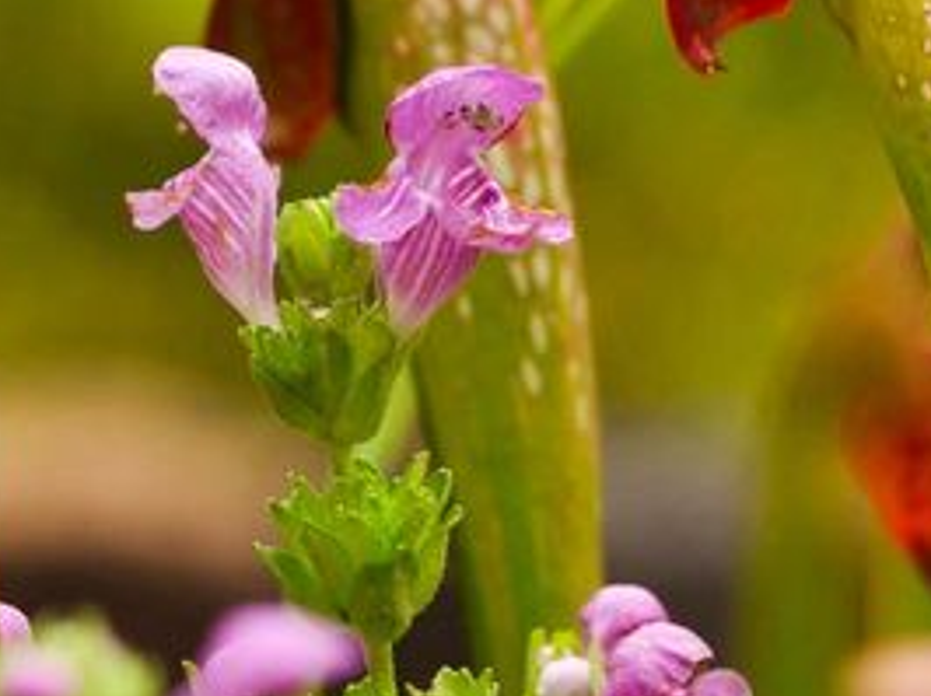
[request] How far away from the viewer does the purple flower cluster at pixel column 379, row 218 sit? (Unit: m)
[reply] It's 0.577 m away.
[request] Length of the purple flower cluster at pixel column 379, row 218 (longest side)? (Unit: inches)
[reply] 1.7 in, roughly.
